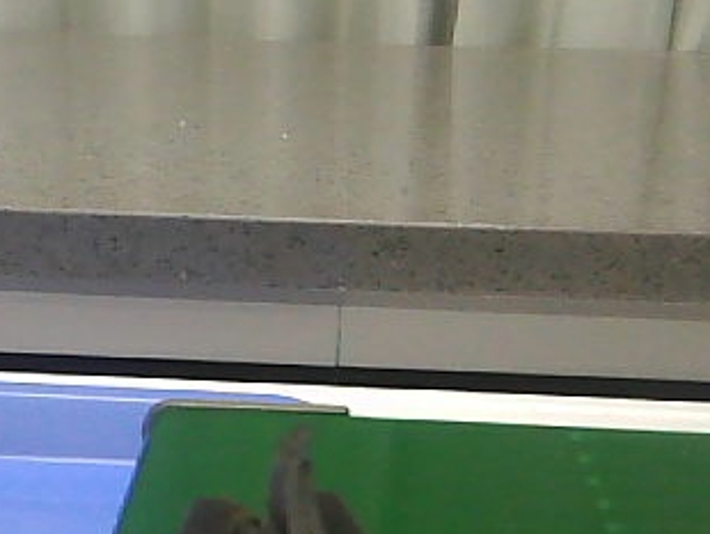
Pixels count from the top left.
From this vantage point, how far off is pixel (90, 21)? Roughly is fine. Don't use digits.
One hundred fourteen centimetres
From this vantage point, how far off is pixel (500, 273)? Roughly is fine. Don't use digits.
Sixty centimetres
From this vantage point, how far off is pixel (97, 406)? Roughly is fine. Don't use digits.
Fifty-two centimetres
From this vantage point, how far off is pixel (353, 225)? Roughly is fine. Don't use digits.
Fifty-nine centimetres
